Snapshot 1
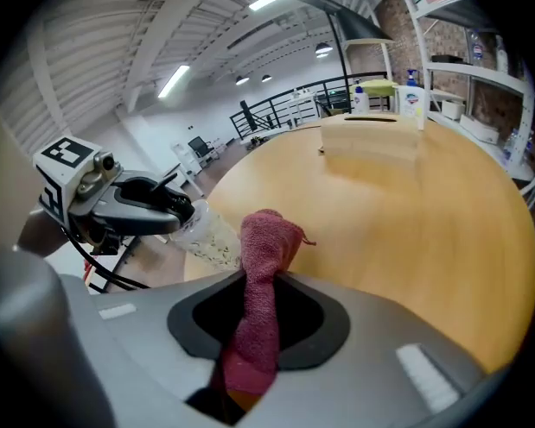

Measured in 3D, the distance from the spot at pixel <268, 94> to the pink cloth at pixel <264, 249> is 241.5 inches.
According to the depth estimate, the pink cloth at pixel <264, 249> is 4.2 inches from the camera.
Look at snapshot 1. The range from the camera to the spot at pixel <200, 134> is 140.2 inches.
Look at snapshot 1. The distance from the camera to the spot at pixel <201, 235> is 5.2 inches.
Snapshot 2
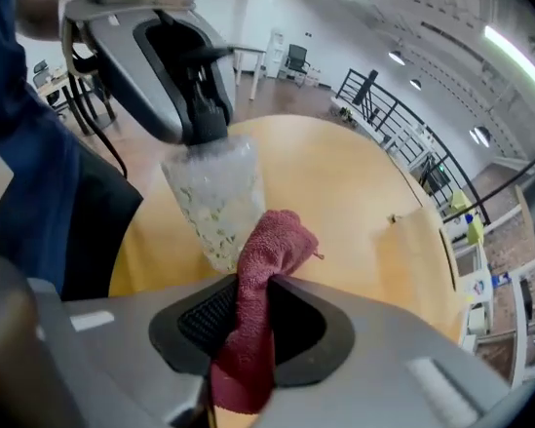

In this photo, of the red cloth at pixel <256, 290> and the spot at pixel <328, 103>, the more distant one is the spot at pixel <328, 103>.
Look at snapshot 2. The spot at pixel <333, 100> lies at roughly 109.1 inches from the camera.
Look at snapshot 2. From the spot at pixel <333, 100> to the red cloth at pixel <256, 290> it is 162.3 inches.
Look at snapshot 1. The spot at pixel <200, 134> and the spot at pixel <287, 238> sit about 191.2 inches from each other.
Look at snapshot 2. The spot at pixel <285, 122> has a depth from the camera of 14.4 inches.
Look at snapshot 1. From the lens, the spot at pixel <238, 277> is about 3.6 inches away.
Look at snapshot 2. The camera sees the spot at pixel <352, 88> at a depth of 106.0 inches.
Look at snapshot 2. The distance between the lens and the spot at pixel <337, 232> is 9.4 inches.
